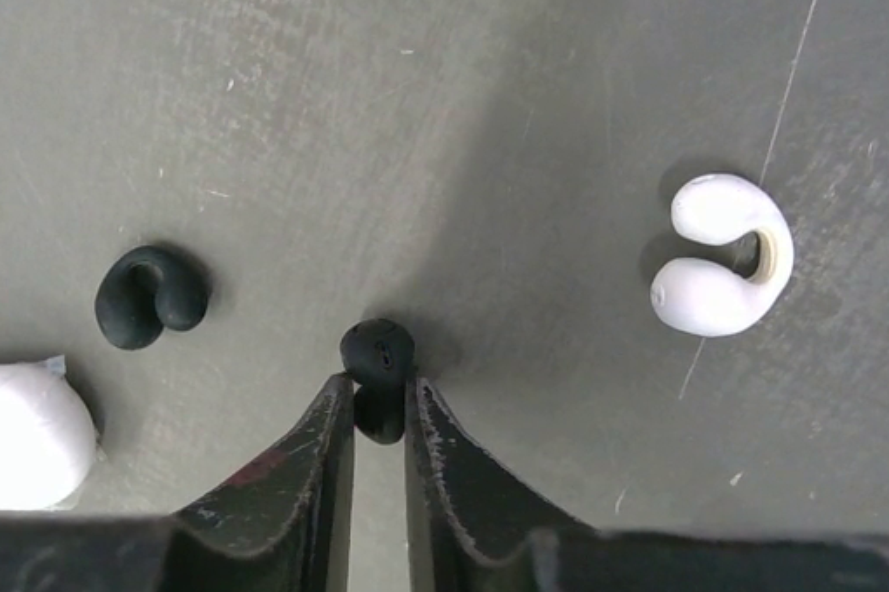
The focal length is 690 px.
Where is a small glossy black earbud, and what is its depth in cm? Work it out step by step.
Location: (152, 289)
Endpoints: (96, 314), (200, 274)
Size in pixels = sqrt((200 - 96)**2 + (314 - 274)**2) = 111 px
Real size ~ 2.6 cm
Depth = focal length * real size / size in pixels = 690 * 2.6 / 111 = 16.2 cm
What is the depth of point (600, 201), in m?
0.13
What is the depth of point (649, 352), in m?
0.14
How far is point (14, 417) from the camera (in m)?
0.17
